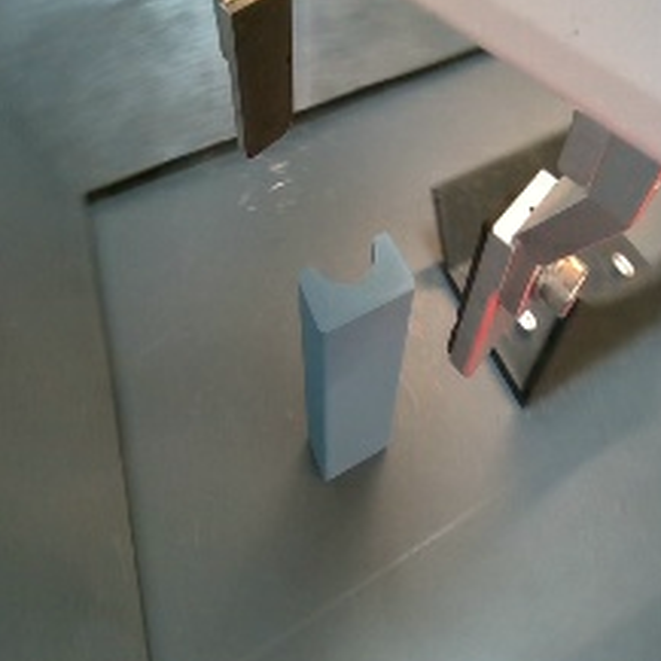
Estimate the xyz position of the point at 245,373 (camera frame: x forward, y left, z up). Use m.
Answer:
(0.274, 0.049, -0.018)

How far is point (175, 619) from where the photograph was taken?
217 millimetres

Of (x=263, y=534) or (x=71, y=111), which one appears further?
(x=71, y=111)

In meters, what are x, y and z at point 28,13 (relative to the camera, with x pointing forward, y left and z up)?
(0.304, 0.197, 0.156)

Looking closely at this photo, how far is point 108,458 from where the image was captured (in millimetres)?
237

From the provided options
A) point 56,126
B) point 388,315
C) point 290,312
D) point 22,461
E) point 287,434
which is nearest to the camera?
point 388,315

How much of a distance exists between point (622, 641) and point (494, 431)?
88 millimetres

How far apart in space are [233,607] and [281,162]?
0.757 feet

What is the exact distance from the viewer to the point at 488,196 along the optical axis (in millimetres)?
298

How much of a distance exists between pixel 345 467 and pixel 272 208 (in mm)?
152

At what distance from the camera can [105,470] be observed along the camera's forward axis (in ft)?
0.76

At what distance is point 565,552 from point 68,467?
23.6 cm

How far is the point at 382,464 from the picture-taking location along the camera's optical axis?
25.0cm

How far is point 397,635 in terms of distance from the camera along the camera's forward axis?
0.21m

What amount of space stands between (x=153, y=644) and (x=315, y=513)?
8.4 cm

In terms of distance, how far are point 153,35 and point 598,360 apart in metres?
0.33

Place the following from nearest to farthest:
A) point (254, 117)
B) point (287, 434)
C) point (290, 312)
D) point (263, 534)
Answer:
point (254, 117) < point (263, 534) < point (287, 434) < point (290, 312)

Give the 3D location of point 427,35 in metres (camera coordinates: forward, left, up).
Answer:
(0.387, -0.080, 0.182)

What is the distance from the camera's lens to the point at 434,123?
37.2cm

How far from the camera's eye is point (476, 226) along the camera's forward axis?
0.30m

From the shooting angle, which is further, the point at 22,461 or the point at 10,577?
the point at 22,461

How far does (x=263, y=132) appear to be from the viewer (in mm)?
134

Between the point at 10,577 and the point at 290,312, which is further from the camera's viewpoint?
the point at 290,312
